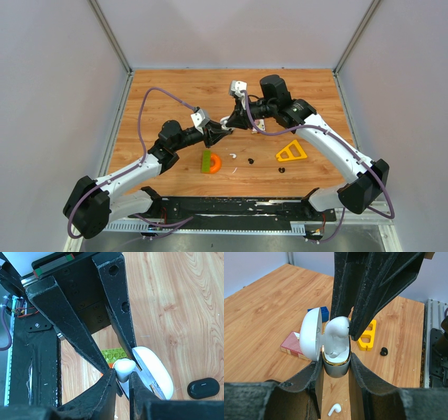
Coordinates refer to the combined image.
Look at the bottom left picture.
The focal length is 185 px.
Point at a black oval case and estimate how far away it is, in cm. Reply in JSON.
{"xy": [203, 387], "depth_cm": 37.9}
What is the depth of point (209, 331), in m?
0.436
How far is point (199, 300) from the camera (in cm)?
46.2
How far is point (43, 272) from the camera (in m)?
0.123
